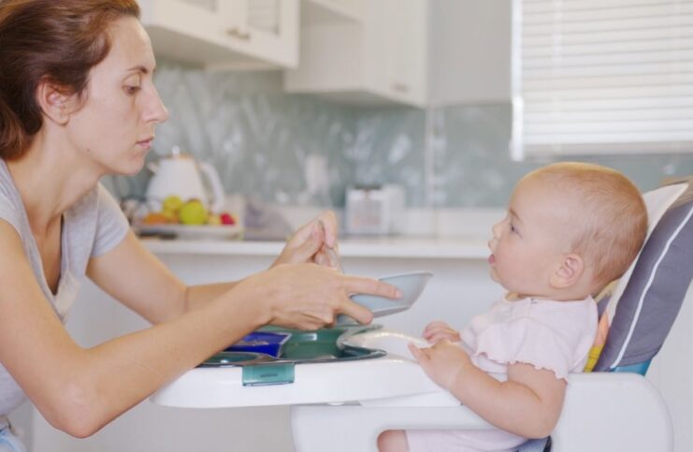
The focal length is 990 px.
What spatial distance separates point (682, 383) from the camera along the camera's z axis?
189 centimetres

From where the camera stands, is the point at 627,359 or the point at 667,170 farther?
the point at 667,170

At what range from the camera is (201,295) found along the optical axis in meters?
1.75

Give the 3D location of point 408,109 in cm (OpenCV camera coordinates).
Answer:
(27, -51, 435)

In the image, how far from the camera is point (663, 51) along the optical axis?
3.84m

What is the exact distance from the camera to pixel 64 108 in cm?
139

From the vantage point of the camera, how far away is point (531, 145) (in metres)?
4.07

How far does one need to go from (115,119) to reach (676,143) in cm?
292

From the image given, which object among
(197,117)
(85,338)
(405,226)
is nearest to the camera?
(85,338)

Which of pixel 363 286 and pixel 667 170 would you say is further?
pixel 667 170

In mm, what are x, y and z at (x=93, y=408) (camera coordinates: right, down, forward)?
(-290, 208, 1131)

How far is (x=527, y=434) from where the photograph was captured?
3.79ft

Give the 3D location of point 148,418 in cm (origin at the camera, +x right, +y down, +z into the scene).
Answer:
(-46, 44, 228)

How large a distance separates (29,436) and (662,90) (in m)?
2.74

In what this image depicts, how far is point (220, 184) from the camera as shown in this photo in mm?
2883

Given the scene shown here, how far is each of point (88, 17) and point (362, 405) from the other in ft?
2.18

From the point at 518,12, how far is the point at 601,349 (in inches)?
117

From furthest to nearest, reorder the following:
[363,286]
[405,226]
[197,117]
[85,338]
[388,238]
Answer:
[405,226] → [388,238] → [197,117] → [85,338] → [363,286]

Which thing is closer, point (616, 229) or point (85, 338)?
point (616, 229)

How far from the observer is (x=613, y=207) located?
126 centimetres

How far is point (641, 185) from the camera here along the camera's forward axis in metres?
3.93

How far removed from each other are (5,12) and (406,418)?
778 mm

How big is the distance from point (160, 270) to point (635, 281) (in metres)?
0.84
